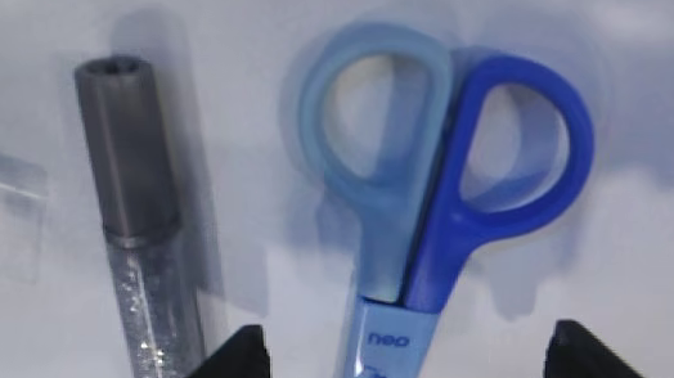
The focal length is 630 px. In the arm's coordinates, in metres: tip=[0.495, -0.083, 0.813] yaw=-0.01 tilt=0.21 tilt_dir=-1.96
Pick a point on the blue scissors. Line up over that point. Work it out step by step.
Blue scissors: at (419, 273)
Where the gripper would land: (405, 306)
Offset right in the image ~ 0.002 m
Offset up in the image ~ 0.008 m
Image right, in the arm's axes = (cos(yaw), sin(yaw)) = (cos(-0.01), sin(-0.01)) = (1.000, -0.010)
Image up, in the arm's axes = (-sin(yaw), cos(yaw)) = (0.010, 1.000)
Move = offset right * image right + offset up * image up = 0.002 * (1.000, -0.010) + 0.008 * (0.010, 1.000) = (0.002, 0.008) m
Goal = tip + move = (0.495, -0.083) + (0.002, 0.008) = (0.497, -0.075) m
Distance to move = sqrt(0.002**2 + 0.008**2) = 0.008 m
Lined up already (within 0.02 m)? 0.008 < 0.02, so yes
